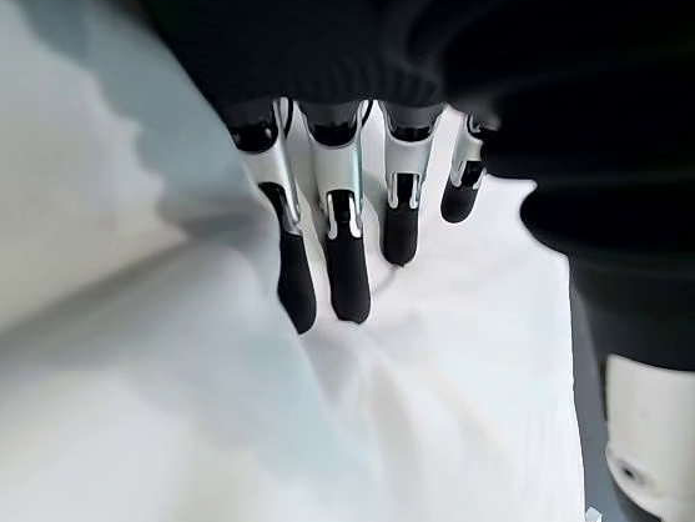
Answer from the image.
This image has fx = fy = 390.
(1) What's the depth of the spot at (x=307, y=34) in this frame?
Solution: 6 cm
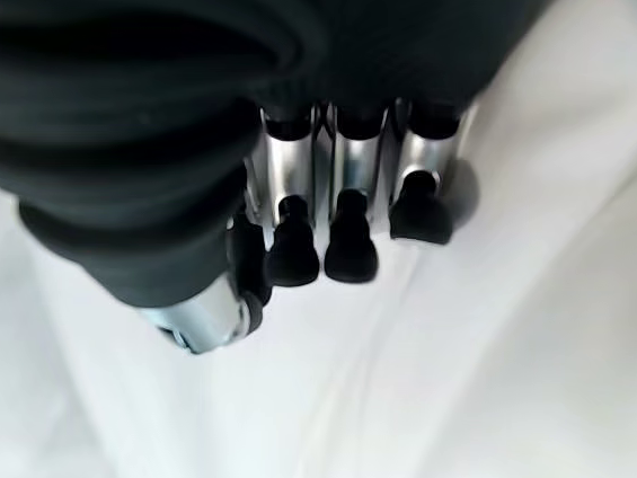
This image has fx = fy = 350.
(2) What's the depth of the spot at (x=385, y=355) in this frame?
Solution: 18 cm
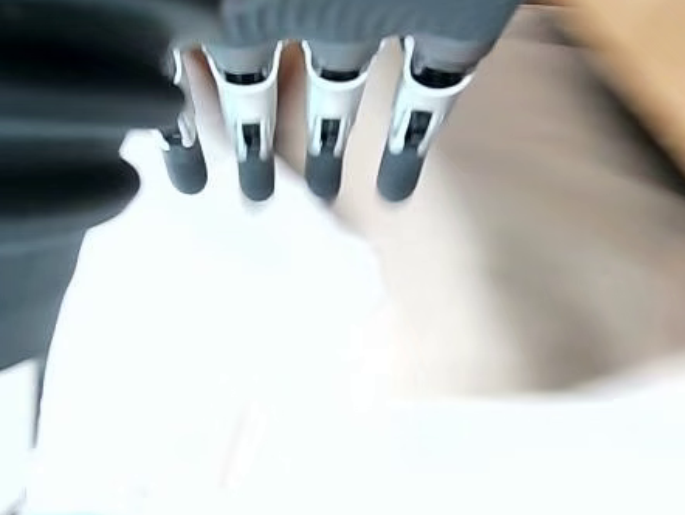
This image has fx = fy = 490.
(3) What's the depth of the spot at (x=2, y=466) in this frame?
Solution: 11 cm
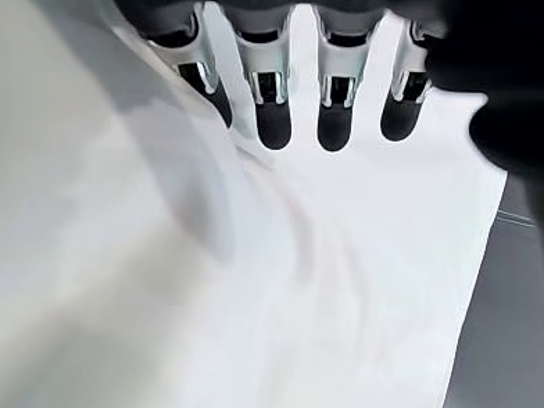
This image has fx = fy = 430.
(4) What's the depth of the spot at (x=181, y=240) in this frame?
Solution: 15 cm
